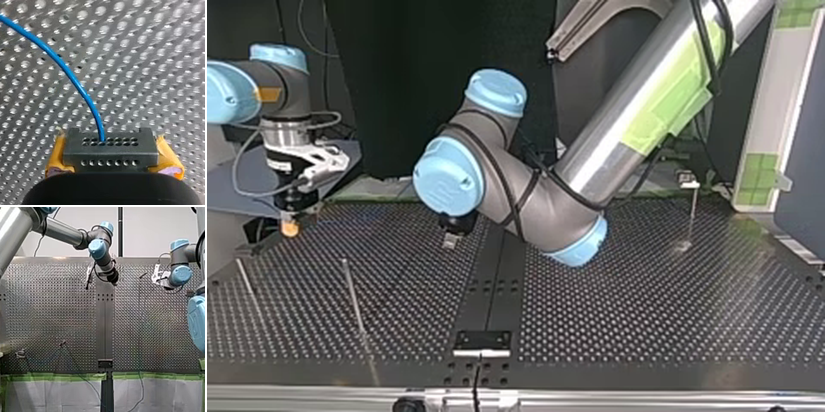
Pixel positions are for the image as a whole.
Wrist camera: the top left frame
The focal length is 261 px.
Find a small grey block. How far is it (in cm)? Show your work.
Pixel: (111, 148)
Edges: (62, 150), (157, 150)
Apparent size = 157 - 62 = 95 px
Actual size ≈ 4.0 cm
Depth = focal length * actual size / apparent size = 261 * 4.0 / 95 = 11.0 cm
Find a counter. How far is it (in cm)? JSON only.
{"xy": [189, 83], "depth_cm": 33.0}
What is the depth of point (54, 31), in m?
0.291
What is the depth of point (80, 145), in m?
0.113
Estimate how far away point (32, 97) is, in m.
0.339
